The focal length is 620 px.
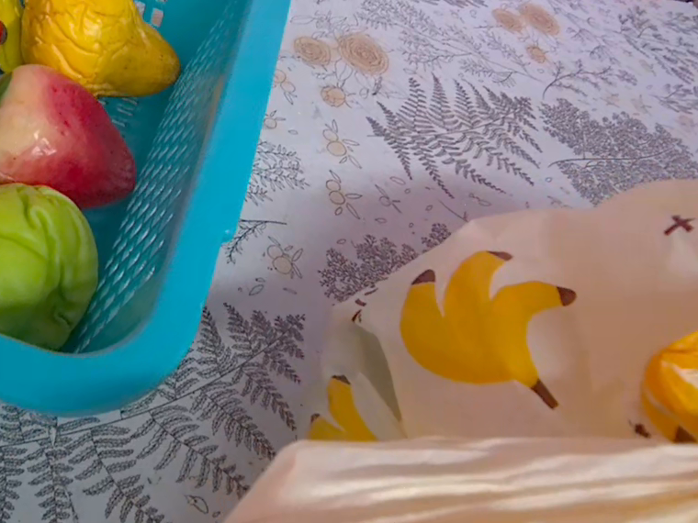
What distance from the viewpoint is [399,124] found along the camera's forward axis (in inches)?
16.49

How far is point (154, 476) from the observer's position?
0.235 m

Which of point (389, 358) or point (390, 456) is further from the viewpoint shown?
point (389, 358)

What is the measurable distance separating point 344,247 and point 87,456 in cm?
16.9

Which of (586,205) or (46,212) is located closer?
(46,212)

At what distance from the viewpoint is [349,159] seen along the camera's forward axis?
379 millimetres

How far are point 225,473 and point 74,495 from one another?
0.060 metres

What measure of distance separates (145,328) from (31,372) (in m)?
0.030

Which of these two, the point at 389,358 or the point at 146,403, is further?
the point at 146,403

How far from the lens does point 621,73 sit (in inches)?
23.12

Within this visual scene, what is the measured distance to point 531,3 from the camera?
0.592m

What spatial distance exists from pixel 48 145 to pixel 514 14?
0.454 m

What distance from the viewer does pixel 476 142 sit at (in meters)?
0.444

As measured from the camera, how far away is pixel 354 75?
425 millimetres

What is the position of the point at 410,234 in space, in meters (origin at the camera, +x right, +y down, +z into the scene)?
(0.031, -0.014, 0.369)

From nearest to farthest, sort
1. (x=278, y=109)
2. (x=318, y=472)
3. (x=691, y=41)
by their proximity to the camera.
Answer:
(x=318, y=472), (x=278, y=109), (x=691, y=41)

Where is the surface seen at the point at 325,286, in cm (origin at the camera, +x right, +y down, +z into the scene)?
(-1.5, 1.2, 32.2)

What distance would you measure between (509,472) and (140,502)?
16.4 centimetres

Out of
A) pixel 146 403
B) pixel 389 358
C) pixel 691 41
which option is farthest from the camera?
pixel 691 41

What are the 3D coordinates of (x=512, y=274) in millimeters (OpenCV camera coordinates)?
(50, 4, 214)

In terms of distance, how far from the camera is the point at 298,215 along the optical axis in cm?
33.8

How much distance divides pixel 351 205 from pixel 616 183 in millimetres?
226

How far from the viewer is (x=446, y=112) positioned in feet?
1.468
